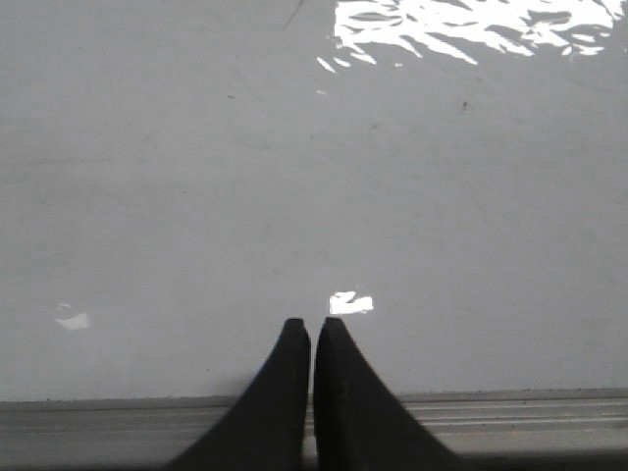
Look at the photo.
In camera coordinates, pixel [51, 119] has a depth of six inches.
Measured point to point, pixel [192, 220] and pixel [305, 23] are three inches apart.
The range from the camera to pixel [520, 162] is six inches.
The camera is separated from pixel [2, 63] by six inches.
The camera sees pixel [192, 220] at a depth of six inches.
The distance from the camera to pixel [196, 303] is six inches.
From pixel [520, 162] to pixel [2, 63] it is six inches.
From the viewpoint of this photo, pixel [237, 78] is six inches away.
